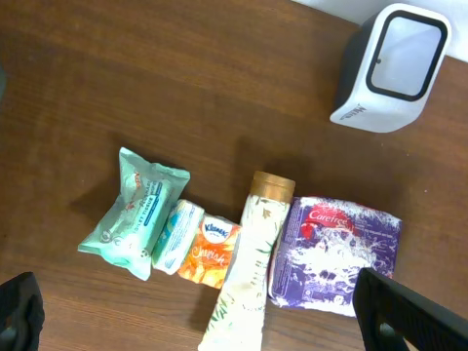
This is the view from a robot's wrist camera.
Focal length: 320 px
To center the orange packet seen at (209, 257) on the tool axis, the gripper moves 1 cm right and 16 cm down.
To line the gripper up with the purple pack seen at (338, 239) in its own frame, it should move 15 cm right and 14 cm down.
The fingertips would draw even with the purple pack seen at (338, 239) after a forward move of 20 cm.
